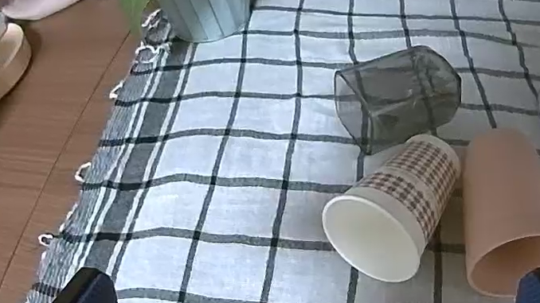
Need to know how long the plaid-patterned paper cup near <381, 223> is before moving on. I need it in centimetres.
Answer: I'd put the plaid-patterned paper cup near <381, 223> at 10.5 cm.
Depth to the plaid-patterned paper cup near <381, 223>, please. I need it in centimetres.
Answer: It's 29.5 cm away.
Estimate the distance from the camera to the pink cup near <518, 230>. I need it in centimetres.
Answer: Maybe 26.9 cm.
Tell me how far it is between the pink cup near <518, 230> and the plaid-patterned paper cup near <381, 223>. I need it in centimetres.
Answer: Just about 8.4 cm.
